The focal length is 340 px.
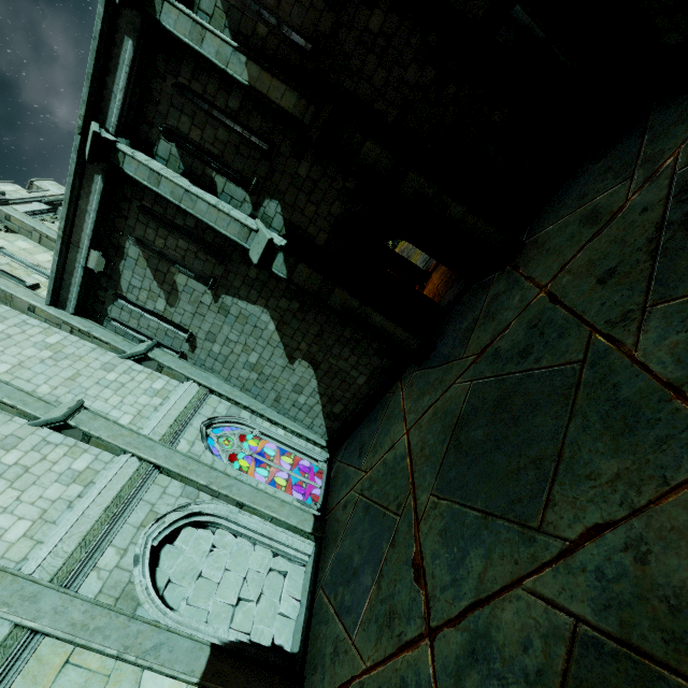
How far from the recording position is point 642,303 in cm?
445

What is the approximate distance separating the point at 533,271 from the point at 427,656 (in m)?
6.74

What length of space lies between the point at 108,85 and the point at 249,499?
10548 millimetres

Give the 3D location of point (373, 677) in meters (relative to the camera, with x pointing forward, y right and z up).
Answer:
(5.23, 0.45, -5.08)

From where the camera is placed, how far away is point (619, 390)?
13.5 ft

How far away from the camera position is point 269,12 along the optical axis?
24.2 feet

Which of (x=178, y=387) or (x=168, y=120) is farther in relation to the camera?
(x=178, y=387)

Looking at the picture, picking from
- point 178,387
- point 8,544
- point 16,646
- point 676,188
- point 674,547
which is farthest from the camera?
point 178,387

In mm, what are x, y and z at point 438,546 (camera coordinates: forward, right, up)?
(5445, 1489, -3208)

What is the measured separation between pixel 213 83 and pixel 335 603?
38.8ft

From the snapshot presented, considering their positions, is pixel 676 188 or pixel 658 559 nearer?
pixel 658 559

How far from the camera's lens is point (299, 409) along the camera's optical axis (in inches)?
465

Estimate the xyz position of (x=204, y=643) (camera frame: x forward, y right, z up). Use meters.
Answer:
(6.38, -2.58, -5.55)

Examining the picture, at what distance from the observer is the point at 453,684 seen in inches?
161

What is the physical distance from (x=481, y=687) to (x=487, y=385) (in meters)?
4.18

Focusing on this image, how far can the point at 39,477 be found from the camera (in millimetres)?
7383

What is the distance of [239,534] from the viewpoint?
8.84m

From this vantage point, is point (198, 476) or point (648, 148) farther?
point (198, 476)

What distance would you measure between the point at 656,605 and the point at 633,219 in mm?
5132

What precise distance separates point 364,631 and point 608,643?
422cm

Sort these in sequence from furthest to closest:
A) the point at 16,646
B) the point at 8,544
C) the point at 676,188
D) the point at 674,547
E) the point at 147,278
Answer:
the point at 147,278
the point at 8,544
the point at 16,646
the point at 676,188
the point at 674,547

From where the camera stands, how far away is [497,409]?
587cm

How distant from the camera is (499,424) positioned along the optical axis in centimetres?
564
